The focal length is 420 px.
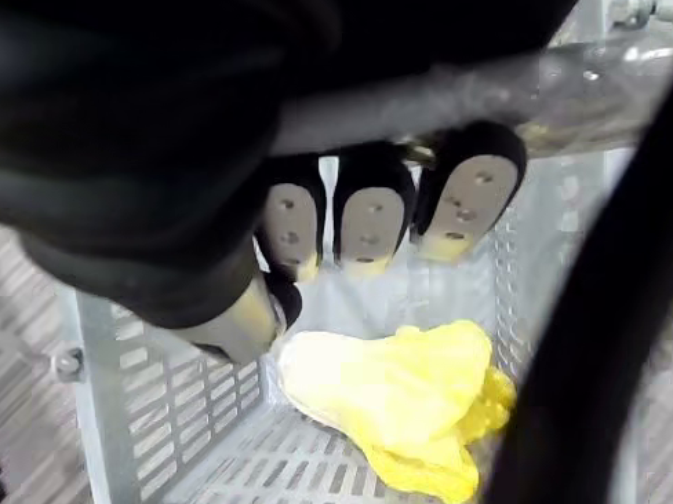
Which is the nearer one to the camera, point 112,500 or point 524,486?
point 524,486

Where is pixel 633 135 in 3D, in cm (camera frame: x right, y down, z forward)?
(5.4, -2.1, 8.6)

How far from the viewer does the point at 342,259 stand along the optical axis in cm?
10.9

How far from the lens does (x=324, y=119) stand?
7.9 cm

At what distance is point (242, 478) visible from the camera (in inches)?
10.00

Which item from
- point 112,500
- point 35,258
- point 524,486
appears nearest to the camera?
point 35,258

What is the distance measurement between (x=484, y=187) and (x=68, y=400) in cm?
85.6

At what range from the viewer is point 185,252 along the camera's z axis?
2.40 inches

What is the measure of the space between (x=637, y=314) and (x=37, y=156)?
0.301ft

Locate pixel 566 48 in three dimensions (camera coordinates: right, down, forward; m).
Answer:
(0.038, -0.034, 0.079)

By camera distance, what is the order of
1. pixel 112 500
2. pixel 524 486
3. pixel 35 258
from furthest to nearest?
pixel 112 500, pixel 524 486, pixel 35 258

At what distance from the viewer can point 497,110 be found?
81mm

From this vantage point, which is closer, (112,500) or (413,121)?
(413,121)

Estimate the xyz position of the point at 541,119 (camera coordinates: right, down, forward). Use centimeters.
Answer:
(3.6, -2.4, 8.3)

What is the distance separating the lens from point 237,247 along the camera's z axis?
70 mm

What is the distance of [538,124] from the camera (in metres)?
0.084

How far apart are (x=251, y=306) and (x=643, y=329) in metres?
0.072

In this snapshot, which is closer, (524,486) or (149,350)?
(524,486)

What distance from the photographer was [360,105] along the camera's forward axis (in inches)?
3.09

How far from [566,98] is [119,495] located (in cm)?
24.5

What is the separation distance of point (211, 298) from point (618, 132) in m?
0.081

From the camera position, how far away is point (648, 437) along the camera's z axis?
1.408ft

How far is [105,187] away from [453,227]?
0.249ft
